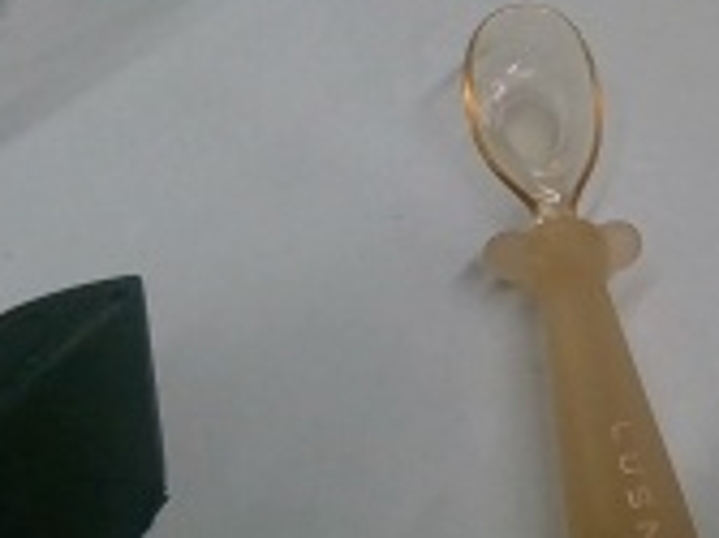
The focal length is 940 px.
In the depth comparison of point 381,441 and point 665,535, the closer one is point 665,535.
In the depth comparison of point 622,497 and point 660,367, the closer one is point 622,497.
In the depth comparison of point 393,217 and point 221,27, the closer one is point 393,217.
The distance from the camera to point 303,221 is 175 millimeters.
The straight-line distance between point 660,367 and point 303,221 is 69 millimeters.
